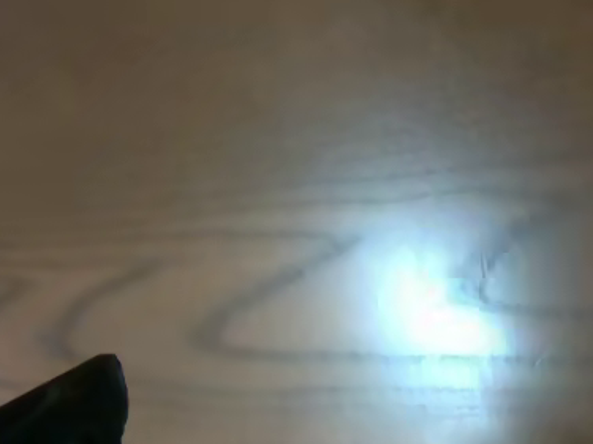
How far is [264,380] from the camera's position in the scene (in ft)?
0.90

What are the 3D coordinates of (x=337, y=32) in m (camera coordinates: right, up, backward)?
(0.017, 0.076, -0.203)

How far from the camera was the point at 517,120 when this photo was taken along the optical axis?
187 millimetres

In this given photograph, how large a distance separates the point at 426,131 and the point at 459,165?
0.02 m

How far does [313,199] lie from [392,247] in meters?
0.04

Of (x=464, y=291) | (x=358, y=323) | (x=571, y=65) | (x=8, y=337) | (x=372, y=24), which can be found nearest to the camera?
(x=571, y=65)

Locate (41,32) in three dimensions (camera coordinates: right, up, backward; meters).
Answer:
(-0.117, 0.089, -0.255)

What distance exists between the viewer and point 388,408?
251 mm

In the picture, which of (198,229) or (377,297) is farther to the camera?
(198,229)

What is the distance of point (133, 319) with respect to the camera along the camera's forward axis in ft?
0.96

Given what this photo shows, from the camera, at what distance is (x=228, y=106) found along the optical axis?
23.1 centimetres

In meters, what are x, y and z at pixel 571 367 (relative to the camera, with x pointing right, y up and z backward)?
(0.120, -0.064, -0.210)

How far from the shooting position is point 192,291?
0.27m

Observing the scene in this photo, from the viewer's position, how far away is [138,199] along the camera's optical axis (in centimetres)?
26.5

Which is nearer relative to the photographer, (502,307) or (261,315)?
(502,307)

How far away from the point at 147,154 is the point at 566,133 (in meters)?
0.19

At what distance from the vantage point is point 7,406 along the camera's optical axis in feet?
0.26

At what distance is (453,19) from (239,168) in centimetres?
11.2

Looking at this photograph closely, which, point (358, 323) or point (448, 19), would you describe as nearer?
point (448, 19)

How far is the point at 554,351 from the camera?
0.691 ft

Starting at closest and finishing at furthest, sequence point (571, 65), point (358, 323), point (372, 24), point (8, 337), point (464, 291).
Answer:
point (571, 65) → point (372, 24) → point (464, 291) → point (358, 323) → point (8, 337)

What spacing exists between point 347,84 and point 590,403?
175 mm

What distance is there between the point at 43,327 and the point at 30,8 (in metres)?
0.17
